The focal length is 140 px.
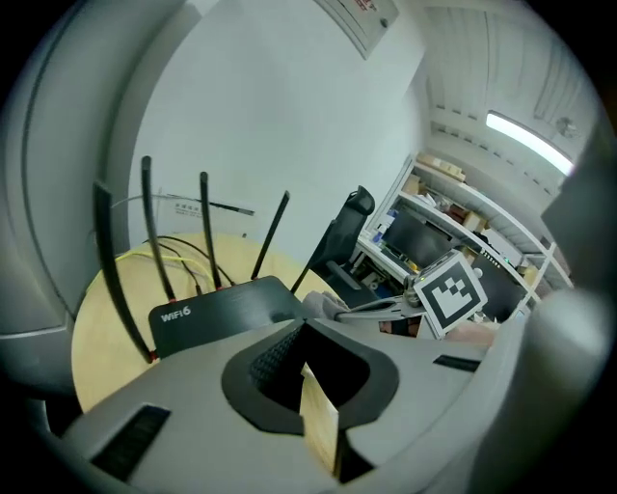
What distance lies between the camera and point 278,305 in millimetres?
260

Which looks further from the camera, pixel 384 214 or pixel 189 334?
pixel 384 214

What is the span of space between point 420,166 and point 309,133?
5.930 ft

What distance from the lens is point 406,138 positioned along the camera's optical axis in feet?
3.970

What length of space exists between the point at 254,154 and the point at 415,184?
1.952 m

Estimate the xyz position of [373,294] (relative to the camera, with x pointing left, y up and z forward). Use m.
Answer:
(-0.575, -0.431, 1.139)

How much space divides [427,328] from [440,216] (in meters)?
1.967

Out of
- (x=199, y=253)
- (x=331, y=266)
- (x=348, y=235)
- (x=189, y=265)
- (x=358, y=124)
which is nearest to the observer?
(x=189, y=265)

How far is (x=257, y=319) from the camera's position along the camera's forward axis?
213 millimetres

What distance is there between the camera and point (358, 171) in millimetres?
759

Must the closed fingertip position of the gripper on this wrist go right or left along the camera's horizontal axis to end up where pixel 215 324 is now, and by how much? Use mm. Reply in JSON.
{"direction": "left", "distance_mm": 135}

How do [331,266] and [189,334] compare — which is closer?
[189,334]

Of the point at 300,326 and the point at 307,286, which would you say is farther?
the point at 307,286

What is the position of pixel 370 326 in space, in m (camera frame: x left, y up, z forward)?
(-0.084, -0.108, 0.166)

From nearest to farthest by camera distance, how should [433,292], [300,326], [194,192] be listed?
[300,326] < [433,292] < [194,192]

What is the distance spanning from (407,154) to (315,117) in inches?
68.17

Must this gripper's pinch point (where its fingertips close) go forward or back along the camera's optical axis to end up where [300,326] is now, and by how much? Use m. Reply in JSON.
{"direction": "back", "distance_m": 0.018}

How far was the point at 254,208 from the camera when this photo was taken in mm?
510

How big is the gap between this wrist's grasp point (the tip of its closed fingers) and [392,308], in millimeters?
128

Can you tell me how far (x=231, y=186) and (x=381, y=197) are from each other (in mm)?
1697

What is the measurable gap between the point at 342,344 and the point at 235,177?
49.4 cm

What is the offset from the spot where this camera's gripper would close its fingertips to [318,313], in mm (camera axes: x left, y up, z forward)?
(-12, -59, 114)

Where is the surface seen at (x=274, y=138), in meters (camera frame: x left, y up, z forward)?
(0.103, 0.342, 0.402)

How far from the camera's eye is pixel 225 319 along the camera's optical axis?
7.22 inches

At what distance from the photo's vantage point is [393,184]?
5.352 feet

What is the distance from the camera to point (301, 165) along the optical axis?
525 mm

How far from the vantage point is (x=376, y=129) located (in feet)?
2.115
